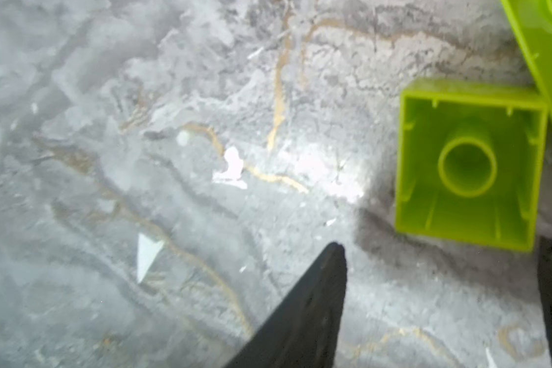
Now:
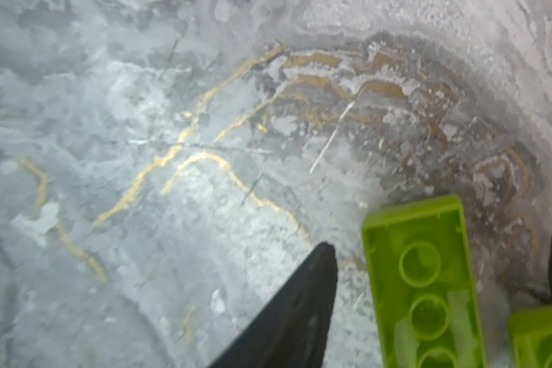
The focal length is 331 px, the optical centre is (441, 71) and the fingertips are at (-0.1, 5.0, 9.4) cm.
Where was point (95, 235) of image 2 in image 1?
[275, 156]
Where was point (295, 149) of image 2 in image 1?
out of view
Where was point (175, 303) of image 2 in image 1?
[373, 180]
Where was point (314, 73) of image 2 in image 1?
out of view
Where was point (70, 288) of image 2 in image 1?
[285, 212]
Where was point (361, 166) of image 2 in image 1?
out of view
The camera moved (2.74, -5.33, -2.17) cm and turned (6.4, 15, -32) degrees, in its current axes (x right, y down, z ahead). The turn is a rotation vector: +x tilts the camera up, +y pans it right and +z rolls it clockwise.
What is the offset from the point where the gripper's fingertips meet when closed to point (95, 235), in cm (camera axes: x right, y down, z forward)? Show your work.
Match in image 1: (275, 156)
Lens distortion: small
With the camera's turn undone = (275, 156) rotated by (-6.4, -15, 32) degrees = (107, 63)
Disparity in y = 63 - 235 = -172 px
Pixels from centre = 63 - 71 = -8 px
Depth = (focal length · move down - pixels from centre · move ahead) / disparity = (331 · (-5.33) - (-8) · (-2.17)) / (-172) = (-1764.23 - 17.36) / (-172) = -1781.59 / (-172) = 10.4 cm
Right of the camera ≈ -10.9 cm
Down from the camera ≈ 4.8 cm
From the fingertips = (right, down, depth) - fingertips = (-10.9, 4.8, 10.4) - (-0.1, 5.0, 9.4) = (-10.8, -0.2, 1.0) cm
If I closed now, would that point be between the fingertips? no
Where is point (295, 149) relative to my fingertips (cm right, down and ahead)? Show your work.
Match in image 1: out of view, so can't triangulate
Depth ≈ 11.2 cm
Right of the camera = (x - centre x) · depth / focal length = (295 - 441) · 11.2 / 331 = -4.9 cm
Down from the camera = (y - centre y) · depth / focal length = (149 - 71) · 11.2 / 331 = 2.6 cm
From the fingertips = (right, down, depth) - fingertips = (-4.9, 2.6, 11.2) - (-0.1, 5.0, 9.4) = (-4.8, -2.4, 1.8) cm
If I closed now, would that point be between the fingertips? no
